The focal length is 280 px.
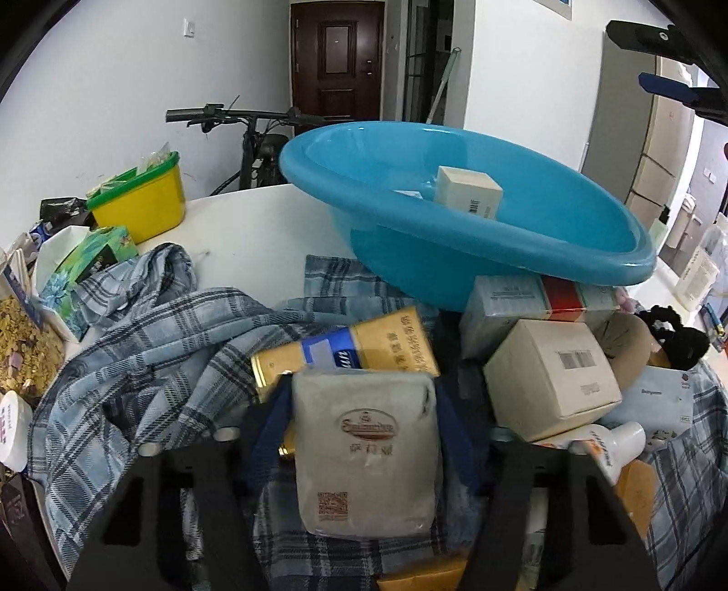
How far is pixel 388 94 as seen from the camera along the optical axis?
2711 millimetres

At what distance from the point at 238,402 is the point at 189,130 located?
3.979 feet

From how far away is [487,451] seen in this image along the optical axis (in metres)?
0.068

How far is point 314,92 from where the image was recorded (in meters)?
2.908

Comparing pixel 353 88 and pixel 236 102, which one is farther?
pixel 353 88

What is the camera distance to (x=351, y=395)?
10.4 centimetres

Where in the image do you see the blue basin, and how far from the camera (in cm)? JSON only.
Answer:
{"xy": [501, 255], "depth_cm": 9.7}

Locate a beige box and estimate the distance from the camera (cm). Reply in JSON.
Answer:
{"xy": [553, 375], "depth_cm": 9.1}

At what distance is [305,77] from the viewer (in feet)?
8.946

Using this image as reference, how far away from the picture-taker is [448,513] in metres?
0.099

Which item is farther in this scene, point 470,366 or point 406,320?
point 470,366

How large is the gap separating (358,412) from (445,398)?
3.3 centimetres

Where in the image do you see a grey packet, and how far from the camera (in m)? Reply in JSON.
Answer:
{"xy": [366, 455], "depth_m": 0.097}

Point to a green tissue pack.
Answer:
(91, 259)

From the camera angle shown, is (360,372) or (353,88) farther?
(353,88)

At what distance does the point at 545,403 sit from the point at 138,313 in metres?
0.239

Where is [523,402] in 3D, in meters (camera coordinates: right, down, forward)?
(0.071, 0.042, 0.104)

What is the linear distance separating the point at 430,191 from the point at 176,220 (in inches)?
13.41

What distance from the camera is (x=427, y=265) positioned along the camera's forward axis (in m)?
0.153

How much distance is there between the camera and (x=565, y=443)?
8.1cm

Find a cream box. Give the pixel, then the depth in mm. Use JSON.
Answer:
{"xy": [469, 191], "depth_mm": 249}

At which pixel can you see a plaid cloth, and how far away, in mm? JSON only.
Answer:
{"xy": [150, 355], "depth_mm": 122}

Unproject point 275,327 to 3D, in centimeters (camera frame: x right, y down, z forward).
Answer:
(-4.9, 1.1, 15.3)
